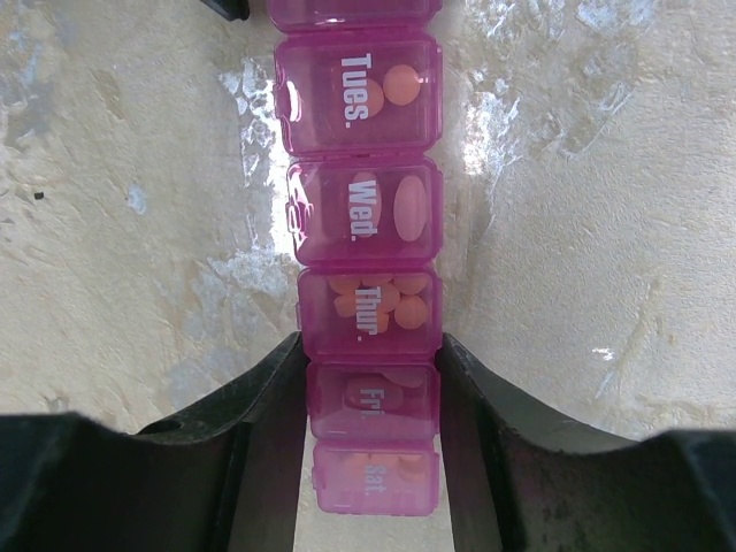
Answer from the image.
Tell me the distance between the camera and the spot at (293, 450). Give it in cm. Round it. 11 cm.
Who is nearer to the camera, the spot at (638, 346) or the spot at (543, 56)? The spot at (543, 56).
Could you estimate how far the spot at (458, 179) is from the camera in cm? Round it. 14 cm.
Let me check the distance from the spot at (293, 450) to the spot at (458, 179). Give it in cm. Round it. 9 cm.
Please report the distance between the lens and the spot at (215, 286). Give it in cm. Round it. 15 cm.
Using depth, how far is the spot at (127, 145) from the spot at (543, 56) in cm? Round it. 13 cm.
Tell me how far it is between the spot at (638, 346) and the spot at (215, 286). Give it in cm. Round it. 14 cm.
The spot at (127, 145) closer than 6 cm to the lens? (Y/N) N.
